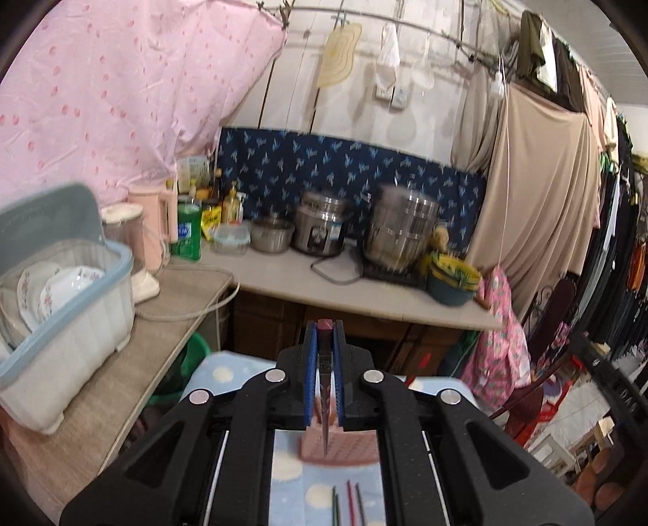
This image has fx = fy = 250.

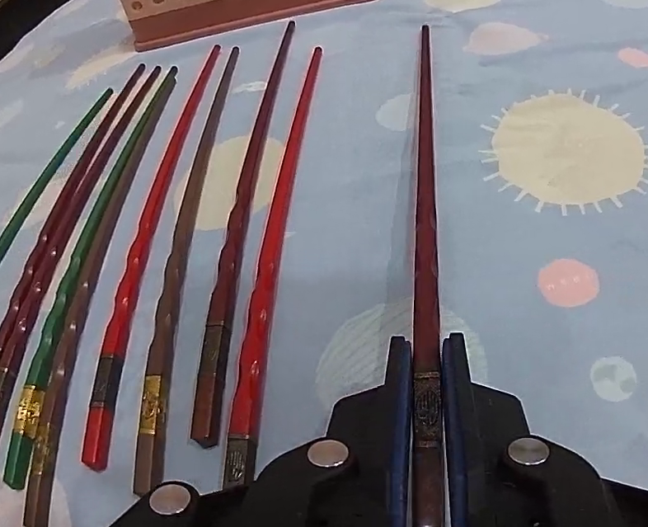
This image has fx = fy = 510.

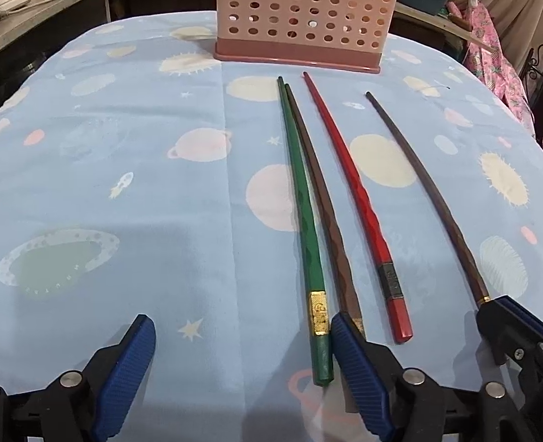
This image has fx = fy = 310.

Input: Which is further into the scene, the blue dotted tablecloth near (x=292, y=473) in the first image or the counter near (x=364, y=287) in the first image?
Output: The counter
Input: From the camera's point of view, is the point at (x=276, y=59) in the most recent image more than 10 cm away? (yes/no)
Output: Yes
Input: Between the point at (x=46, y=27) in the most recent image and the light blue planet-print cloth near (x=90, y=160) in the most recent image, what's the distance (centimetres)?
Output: 59.0 cm
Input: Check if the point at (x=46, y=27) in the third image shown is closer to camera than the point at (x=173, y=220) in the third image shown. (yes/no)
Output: No
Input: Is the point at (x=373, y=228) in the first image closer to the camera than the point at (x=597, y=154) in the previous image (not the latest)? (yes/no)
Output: No
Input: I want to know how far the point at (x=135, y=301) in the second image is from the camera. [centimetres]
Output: 18.4 cm
